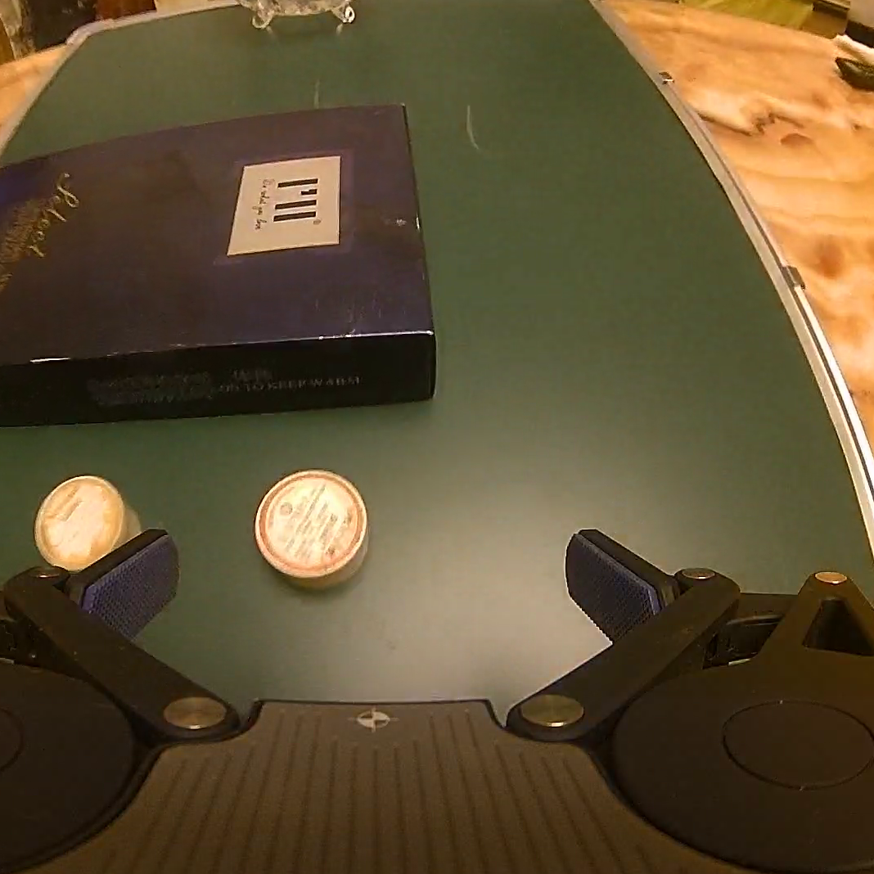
When packing a bag, which of the red-labelled tin at <310, 529> or the dark blue flat box at <183, 269> is the bulkier item to fit in?
(a) the red-labelled tin
(b) the dark blue flat box
Answer: b
When carrying the dark blue flat box at <183, 269> past obstacles, does the arm need more clearance than with the red-labelled tin at <310, 529>?
(a) no
(b) yes
Answer: b
